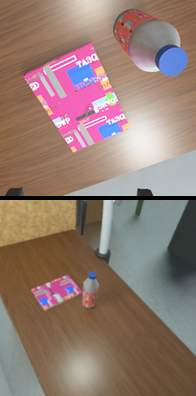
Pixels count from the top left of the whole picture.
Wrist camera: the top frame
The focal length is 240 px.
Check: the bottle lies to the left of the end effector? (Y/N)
N.
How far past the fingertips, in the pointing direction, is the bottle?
166 millimetres.
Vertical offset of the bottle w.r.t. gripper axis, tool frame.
Up: 58 millimetres.
